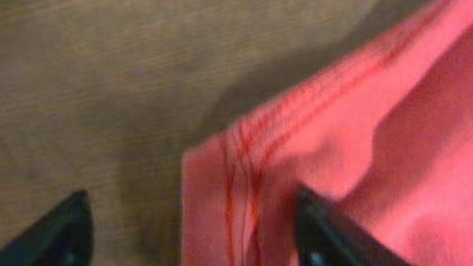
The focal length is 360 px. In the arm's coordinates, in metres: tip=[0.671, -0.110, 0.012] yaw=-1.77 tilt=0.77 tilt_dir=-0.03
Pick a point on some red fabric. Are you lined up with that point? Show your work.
Red fabric: at (410, 133)
Spot straight below the gripper: (196, 205)
Error right in the image ≈ 0.057 m
Error up in the image ≈ 0.019 m
Image right, in the arm's axes = (cos(yaw), sin(yaw)) = (cos(-1.77), sin(-1.77)) = (-0.198, -0.980)
Image up, in the arm's axes = (-sin(yaw), cos(yaw)) = (0.980, -0.198)
Move = error right × image right + error up × image up = 0.057 × (-0.198, -0.980) + 0.019 × (0.980, -0.198) = (0.007, -0.060) m
Goal = tip + move = (0.671, -0.110) + (0.007, -0.060) = (0.678, -0.170) m
Distance to move = √(0.007² + (-0.060)²) = 0.060 m
Lined up (within 0.02 m)? 0.060 ≥ 0.02, so no
